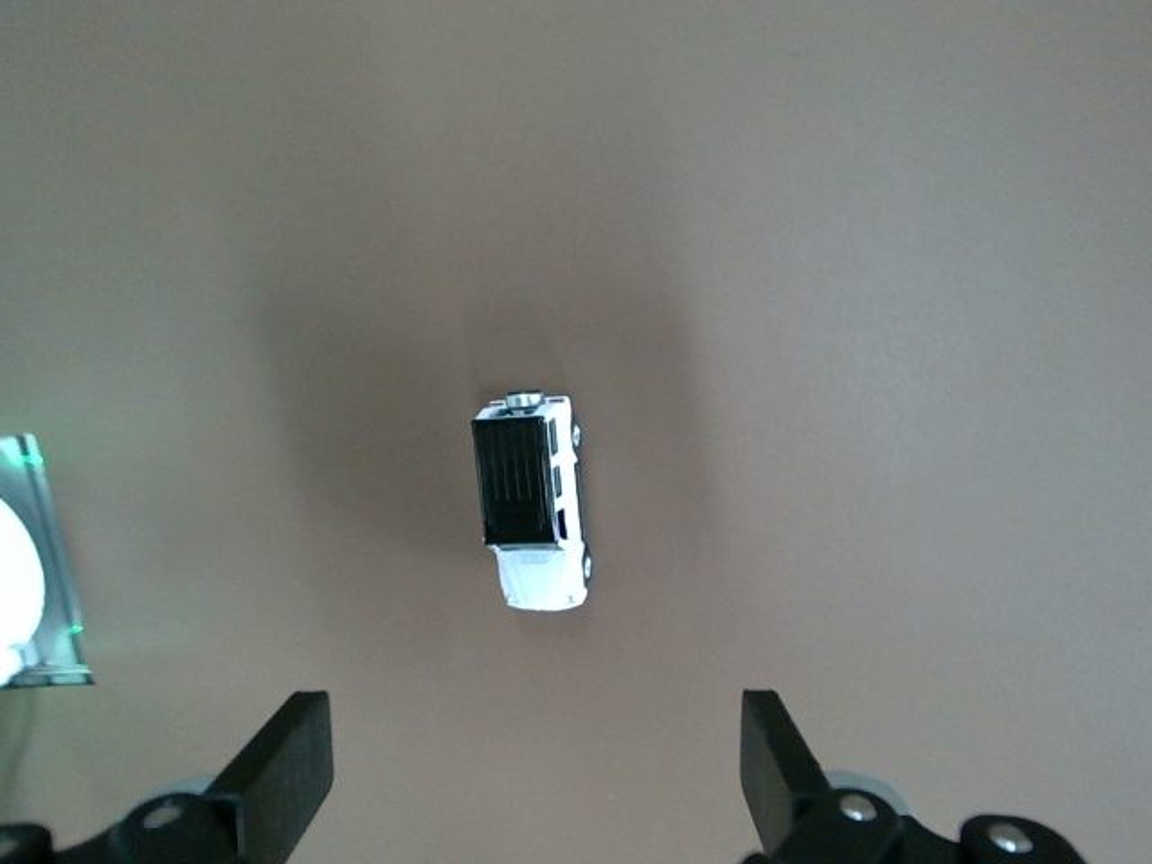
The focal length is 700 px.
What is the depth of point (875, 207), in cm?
35.3
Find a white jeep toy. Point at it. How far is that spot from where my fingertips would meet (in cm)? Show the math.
Where the fingertips would meet: at (537, 703), depth ≈ 16.4 cm
White jeep toy: at (526, 432), depth ≈ 36.7 cm
Forward = object depth - fingertip depth = 36.7 - 16.4 = 20.3 cm
Right of the fingertips ≈ -1.9 cm
Down from the fingertips ≈ -6.6 cm
Total distance = √(forward² + right² + down²) = √(20.3² + (-1.9)² + (-6.6)²) = 21.4 cm
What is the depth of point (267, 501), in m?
0.469
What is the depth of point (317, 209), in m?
0.424
